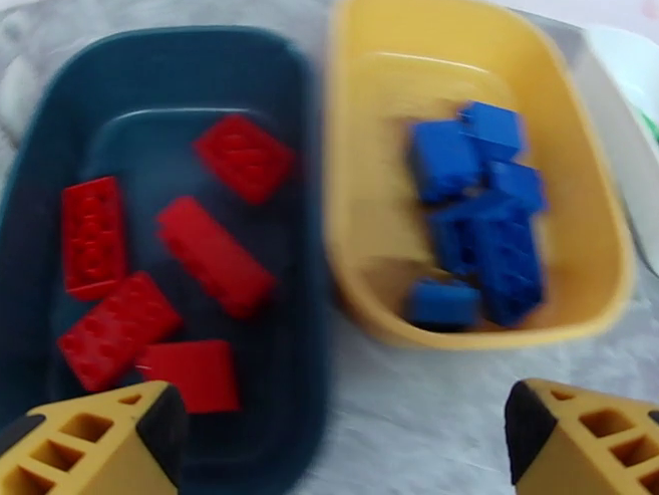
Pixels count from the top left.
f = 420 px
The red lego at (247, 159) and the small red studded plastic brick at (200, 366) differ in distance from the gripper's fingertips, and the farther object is the red lego.
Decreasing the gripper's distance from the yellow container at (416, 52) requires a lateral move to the right.
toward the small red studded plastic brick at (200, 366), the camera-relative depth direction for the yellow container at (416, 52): closer
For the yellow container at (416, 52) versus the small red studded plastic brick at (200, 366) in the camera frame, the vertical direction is up.
